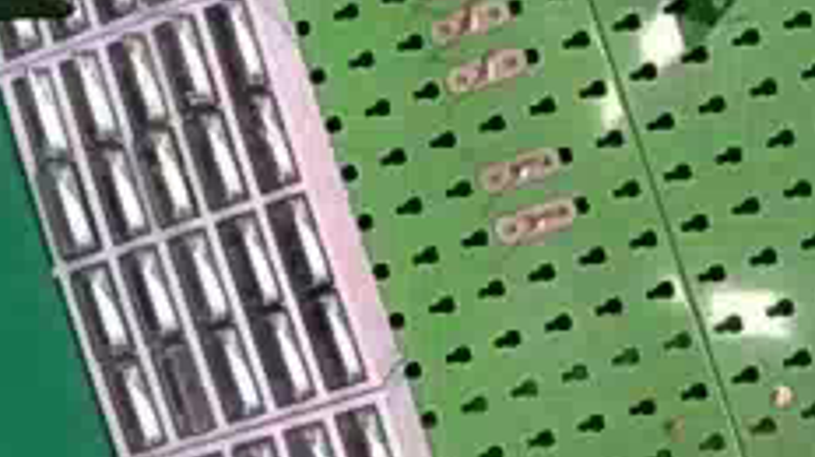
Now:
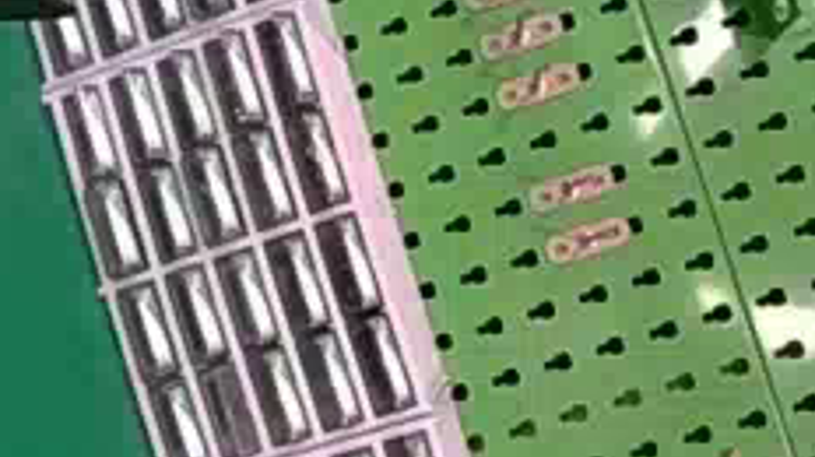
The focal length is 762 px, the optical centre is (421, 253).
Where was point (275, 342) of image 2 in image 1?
[228, 321]
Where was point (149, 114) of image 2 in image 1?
[100, 97]
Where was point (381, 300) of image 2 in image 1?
[331, 278]
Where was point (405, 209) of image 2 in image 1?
[358, 191]
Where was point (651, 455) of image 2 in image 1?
[598, 427]
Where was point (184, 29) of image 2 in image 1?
[135, 13]
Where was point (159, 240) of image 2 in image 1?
[112, 222]
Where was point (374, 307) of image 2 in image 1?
[324, 285]
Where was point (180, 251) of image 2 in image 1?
[133, 232]
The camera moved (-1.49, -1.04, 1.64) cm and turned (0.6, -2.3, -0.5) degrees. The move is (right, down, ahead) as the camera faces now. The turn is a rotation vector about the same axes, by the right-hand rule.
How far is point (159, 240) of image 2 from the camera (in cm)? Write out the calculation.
Same point in image 1: (112, 222)
Lens distortion: small
Without the rotation = (112, 222) rotated by (-0.6, 2.3, 0.5) degrees = (147, 228)
Parallax in x = 147 − 159 = -12 px
Pixels from centre = 147 − 421 = -274 px
Depth = (focal length × move right − pixels from centre × move ahead) ÷ parallax = (762 × (-1.49) − (-274) × 1.64) ÷ (-12) = (-1135.38 − (-449.36)) ÷ (-12) = -686.02 ÷ (-12) = 57.2 cm
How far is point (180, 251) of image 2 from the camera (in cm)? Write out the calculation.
Same point in image 1: (133, 232)
Lens distortion: small
Without the rotation = (133, 232) rotated by (-0.6, 2.3, 0.5) degrees = (168, 238)
Parallax in y = 238 − 251 = -13 px
Pixels from centre = 238 − 253 = -15 px
Depth = (focal length × move down − pixels from centre × move ahead) ÷ parallax = (762 × (-1.04) − (-15) × 1.64) ÷ (-13) = (-792.48 − (-24.6)) ÷ (-13) = -767.88 ÷ (-13) = 59.1 cm
